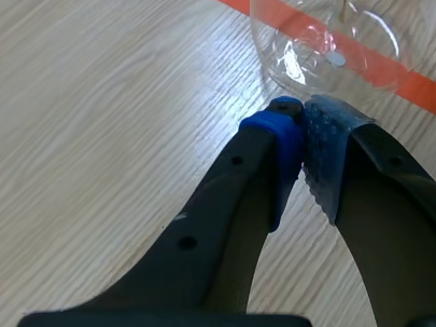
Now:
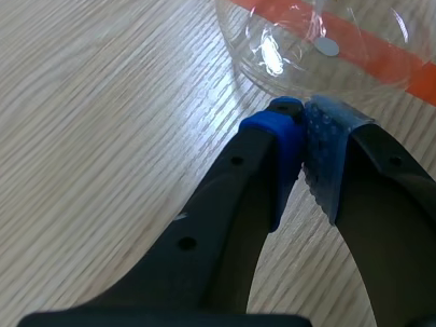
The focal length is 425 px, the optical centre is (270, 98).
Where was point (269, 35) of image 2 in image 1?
[290, 48]
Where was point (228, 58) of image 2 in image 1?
[259, 65]
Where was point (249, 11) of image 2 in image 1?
[275, 29]
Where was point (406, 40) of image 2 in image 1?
[397, 54]
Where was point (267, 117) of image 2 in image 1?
on the gripper
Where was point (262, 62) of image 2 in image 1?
[284, 69]
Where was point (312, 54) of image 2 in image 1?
[324, 64]
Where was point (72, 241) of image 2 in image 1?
[142, 197]
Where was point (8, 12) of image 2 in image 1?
[84, 26]
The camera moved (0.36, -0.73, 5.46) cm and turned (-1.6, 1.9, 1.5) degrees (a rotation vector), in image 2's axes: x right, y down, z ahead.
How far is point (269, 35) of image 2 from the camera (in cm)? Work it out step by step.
Match in image 1: (290, 48)
Lens distortion: small
Corrected for the turn = (290, 48) rotated by (1.6, -1.9, -1.5) degrees = (274, 36)
Shift in x = 274 - 269 = 5 px, too small to triangulate
Depth by eye ≈ 19.8 cm
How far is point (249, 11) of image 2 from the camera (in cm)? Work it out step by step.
Match in image 1: (275, 29)
Lens distortion: small
Corrected for the turn = (275, 29) rotated by (1.6, -1.9, -1.5) degrees = (259, 17)
Shift in x = 259 - 249 = 10 px
Pixels from centre = 259 - 270 = -11 px
Depth = (focal length * move right - pixels from centre * move ahead) / shift = (425 * 0.36 - (-11) * 5.46) / 10 = (153 - (-60.06)) / 10 = 213.06 / 10 = 21.3 cm
